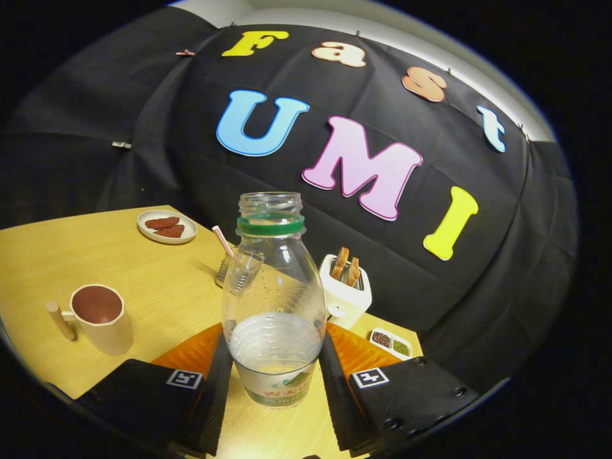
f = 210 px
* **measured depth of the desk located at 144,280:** 33.3 cm.
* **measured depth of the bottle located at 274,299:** 9.1 cm.
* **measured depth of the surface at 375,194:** 67.3 cm.
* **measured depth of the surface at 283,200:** 9.3 cm.
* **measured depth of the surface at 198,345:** 9.2 cm.
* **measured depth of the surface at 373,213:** 68.4 cm.
